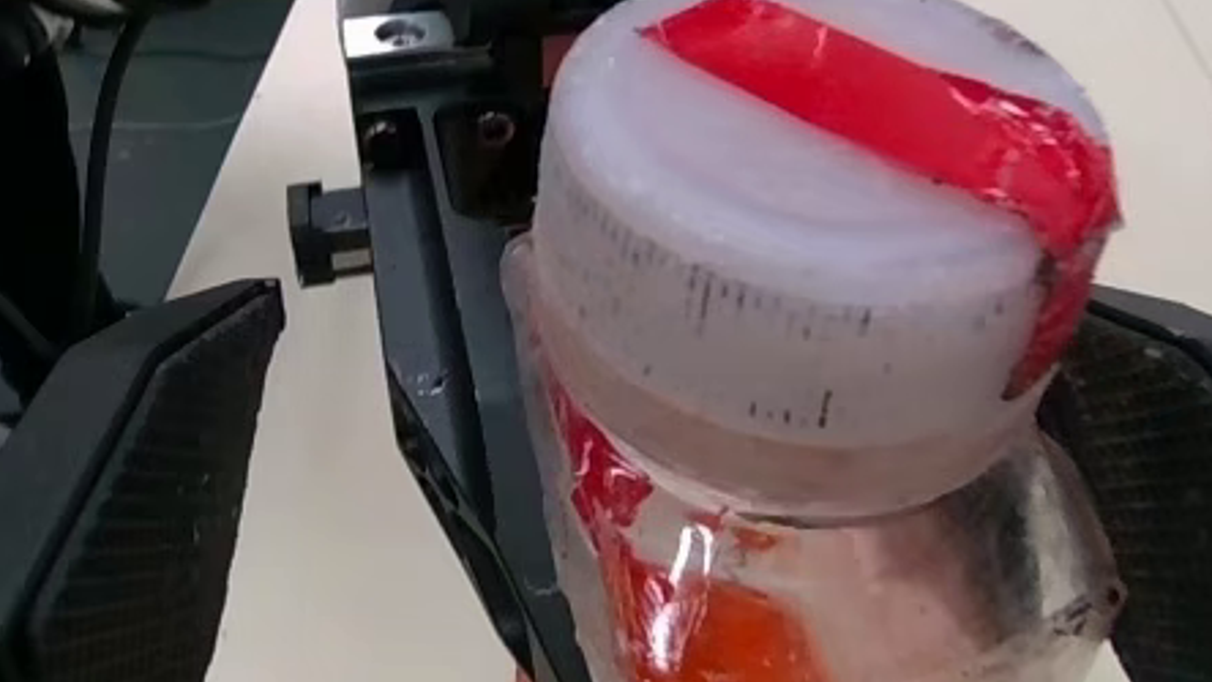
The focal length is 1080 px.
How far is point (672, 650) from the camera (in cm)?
7.9
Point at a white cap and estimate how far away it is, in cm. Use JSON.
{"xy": [795, 317], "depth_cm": 6.6}
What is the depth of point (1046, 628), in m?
0.083
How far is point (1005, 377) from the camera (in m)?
0.074
